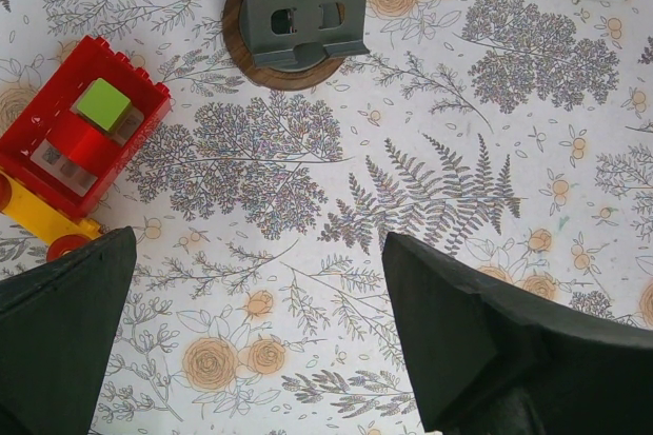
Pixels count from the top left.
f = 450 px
Which sideways direction, as seen in the image, moves the gripper toward the wooden coaster @ 284,81? right
If the robot picked up the wooden coaster @ 284,81, which horizontal direction would it need to carry it to reach the green block @ 104,103? left
Please state how far the green block @ 104,103 has to travel left/right, up/down and forward/back, in directions relative to the camera, to get to the red toy wagon @ 42,177. I need it in cm. Positive means left and down and forward. [4.1, 4.7, 0.3]
Assess: does a 9.3 cm forward motion of the gripper take the fingertips past the wooden coaster @ 284,81? No.
If someone slid the wooden coaster @ 284,81 over to the red toy wagon, would it travel up or down in the frame? down
